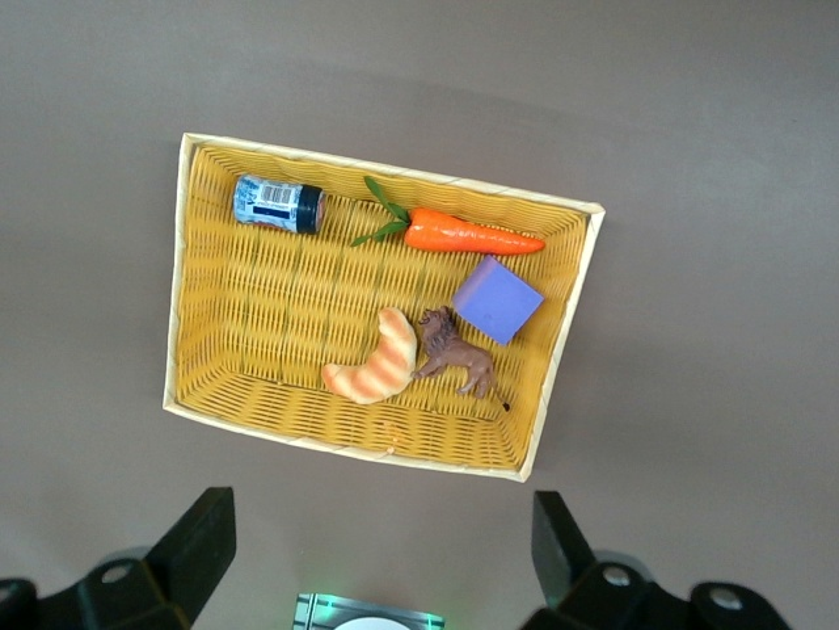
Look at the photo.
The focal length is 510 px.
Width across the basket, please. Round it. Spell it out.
Thirty-eight centimetres
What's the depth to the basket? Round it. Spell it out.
Fifty-five centimetres
